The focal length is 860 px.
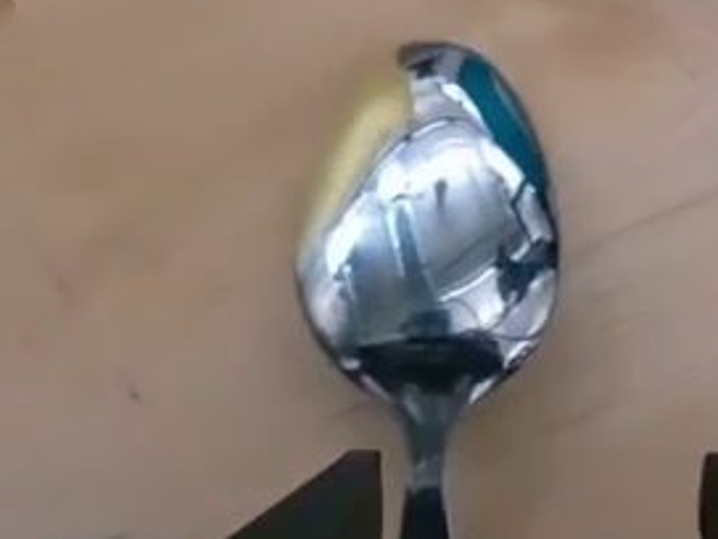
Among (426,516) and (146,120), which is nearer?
(426,516)

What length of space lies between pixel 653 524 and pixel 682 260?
45mm

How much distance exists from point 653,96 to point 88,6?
3.81 inches

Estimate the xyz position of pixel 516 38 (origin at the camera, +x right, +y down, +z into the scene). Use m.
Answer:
(0.027, -0.039, 0.147)

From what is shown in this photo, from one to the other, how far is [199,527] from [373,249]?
5.5cm

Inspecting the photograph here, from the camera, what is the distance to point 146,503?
14.4 centimetres

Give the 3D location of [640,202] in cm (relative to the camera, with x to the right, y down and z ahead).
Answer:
(4.8, -1.1, 14.1)

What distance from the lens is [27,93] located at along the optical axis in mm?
154

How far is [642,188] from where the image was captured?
0.464 feet

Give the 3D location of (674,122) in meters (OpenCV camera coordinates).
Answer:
(0.054, -0.025, 0.142)

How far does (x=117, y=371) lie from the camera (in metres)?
0.147

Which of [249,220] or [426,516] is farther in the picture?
[249,220]

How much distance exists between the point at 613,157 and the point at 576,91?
0.013 m

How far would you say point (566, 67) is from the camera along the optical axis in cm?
14.5

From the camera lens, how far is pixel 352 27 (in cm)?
15.0

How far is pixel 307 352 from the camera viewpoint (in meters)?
0.144

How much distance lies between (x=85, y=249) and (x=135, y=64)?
3.2 cm

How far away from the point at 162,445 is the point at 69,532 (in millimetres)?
21

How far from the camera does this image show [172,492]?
144 mm

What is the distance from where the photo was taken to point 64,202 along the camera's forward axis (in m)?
0.151
